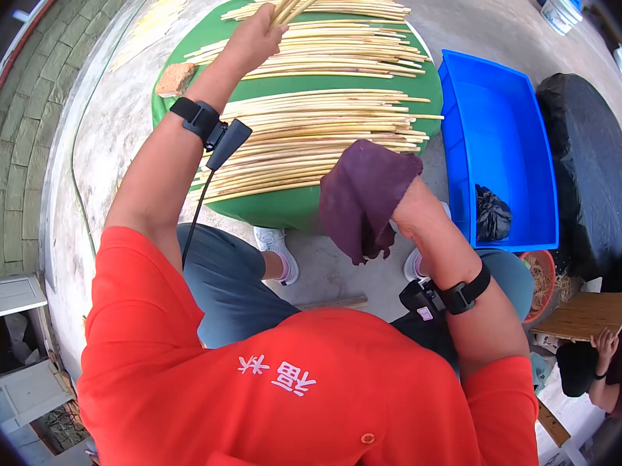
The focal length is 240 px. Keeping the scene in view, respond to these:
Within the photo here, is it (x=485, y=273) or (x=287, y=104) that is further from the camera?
(x=287, y=104)

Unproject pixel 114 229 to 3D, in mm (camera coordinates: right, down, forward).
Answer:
(-192, -2, 175)

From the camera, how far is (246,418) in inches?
5.43

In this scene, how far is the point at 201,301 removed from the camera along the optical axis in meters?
0.34

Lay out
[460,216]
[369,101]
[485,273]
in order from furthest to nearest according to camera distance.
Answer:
[460,216], [369,101], [485,273]

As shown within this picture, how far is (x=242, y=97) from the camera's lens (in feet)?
1.76

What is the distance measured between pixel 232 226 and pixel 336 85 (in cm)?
55.1

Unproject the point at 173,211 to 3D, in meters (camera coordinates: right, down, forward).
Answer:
(-0.163, -0.025, 0.248)

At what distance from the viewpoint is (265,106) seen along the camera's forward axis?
51.8cm

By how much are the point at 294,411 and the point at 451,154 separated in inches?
30.52

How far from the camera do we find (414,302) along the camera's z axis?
0.833ft

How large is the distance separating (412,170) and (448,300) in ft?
0.49

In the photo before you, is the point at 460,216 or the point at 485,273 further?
the point at 460,216

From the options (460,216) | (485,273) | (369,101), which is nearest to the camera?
(485,273)

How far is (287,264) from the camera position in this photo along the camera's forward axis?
26.57 inches

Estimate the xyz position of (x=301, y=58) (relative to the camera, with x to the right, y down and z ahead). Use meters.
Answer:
(-0.023, -0.457, 0.506)

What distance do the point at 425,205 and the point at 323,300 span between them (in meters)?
0.59

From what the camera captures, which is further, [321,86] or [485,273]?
[321,86]

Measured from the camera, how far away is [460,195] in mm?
611

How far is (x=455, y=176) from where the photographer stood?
62.4 cm

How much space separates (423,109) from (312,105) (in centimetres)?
28.1

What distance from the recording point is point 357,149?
8.77 inches

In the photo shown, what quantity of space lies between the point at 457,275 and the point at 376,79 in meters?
0.52
